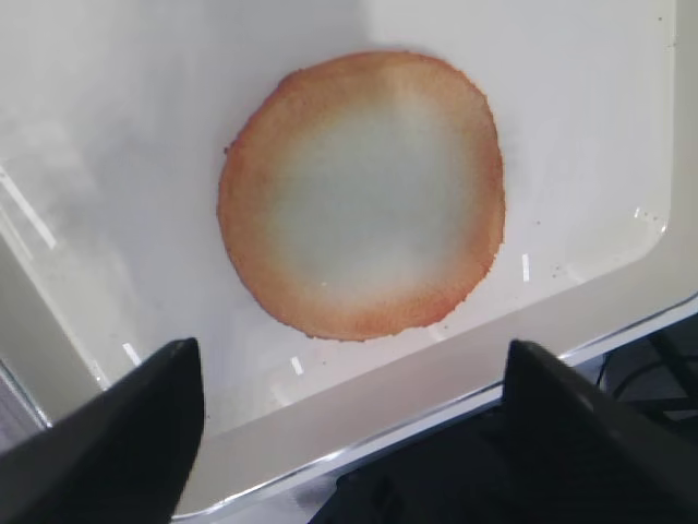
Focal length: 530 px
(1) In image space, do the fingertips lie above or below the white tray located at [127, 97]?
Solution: below
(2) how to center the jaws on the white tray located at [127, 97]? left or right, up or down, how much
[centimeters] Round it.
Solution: 6 left, 5 up
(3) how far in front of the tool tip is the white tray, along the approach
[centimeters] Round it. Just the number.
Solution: 5
